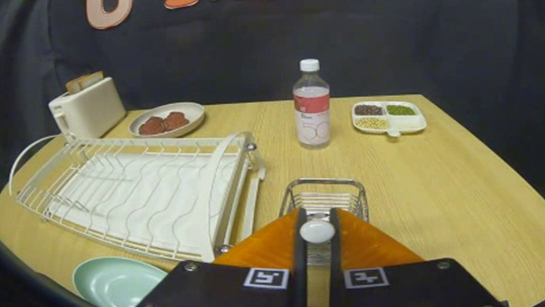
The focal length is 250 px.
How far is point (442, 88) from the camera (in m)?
0.606
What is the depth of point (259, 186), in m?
0.352
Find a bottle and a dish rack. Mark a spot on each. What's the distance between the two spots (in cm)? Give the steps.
Bottle: at (309, 87), depth ≈ 37.2 cm
Dish rack: at (141, 193), depth ≈ 33.8 cm
Offset in the image plane ≈ 31.5 cm
Depth offset = 37.2 − 33.8 = 3.4 cm
Straight-line distance = √(offset in the image plane² + depth offset²) = √(31.5² + 3.4²) = 31.7 cm
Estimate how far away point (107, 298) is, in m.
0.177
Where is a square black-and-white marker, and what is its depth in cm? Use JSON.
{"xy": [263, 278], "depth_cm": 7.9}
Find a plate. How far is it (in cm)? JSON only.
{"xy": [113, 280], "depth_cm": 19.7}
